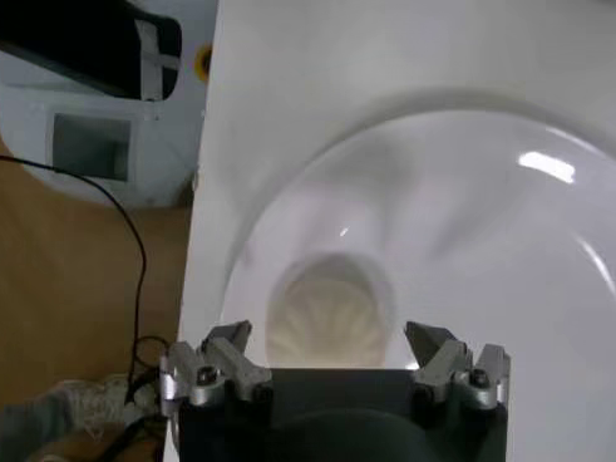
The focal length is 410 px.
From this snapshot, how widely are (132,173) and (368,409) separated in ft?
2.731

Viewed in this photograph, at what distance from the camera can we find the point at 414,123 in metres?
0.264

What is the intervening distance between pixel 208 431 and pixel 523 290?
9.25 inches

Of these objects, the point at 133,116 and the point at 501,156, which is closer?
the point at 501,156

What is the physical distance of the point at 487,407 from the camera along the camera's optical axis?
143 millimetres

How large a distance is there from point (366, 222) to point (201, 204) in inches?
4.75

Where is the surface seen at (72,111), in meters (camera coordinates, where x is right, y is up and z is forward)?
(-0.486, 0.247, 0.843)

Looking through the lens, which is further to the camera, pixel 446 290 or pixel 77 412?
pixel 77 412

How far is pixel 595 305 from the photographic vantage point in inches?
10.88

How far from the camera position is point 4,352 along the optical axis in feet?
3.713

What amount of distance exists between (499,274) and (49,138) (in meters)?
0.916

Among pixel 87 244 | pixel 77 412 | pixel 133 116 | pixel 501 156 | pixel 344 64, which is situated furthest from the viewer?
pixel 87 244

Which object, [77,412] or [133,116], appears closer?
[133,116]

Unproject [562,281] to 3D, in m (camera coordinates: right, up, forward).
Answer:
(0.174, -0.035, 0.278)

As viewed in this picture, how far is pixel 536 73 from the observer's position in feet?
0.933

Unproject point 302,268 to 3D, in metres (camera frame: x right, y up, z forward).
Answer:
(-0.003, -0.026, 0.286)

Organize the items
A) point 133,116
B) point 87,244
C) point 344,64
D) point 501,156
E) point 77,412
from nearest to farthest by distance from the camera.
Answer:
1. point 501,156
2. point 344,64
3. point 133,116
4. point 77,412
5. point 87,244

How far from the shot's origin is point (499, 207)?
0.279 meters

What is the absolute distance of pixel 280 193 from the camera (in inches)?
10.69

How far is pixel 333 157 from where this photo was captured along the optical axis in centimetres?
26.8

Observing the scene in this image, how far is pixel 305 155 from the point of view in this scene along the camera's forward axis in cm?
29.6

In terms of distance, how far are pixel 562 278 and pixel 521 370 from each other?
70 millimetres

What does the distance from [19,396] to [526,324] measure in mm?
1330
